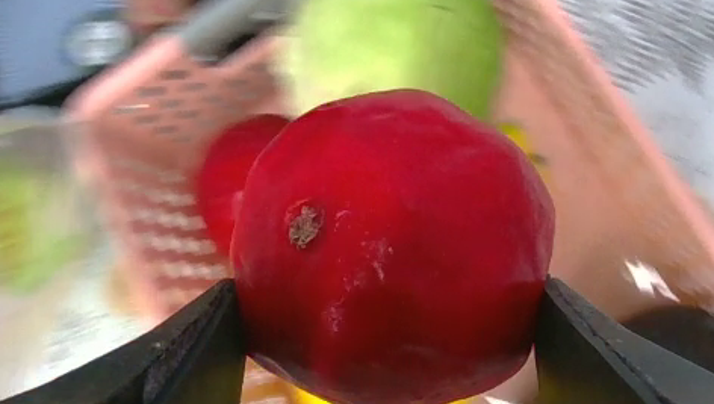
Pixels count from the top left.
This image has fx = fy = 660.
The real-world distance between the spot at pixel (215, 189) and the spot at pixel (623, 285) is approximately 20 centimetres.
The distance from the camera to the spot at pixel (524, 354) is 13 centimetres.
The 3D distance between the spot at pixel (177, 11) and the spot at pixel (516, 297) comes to 29 centimetres.
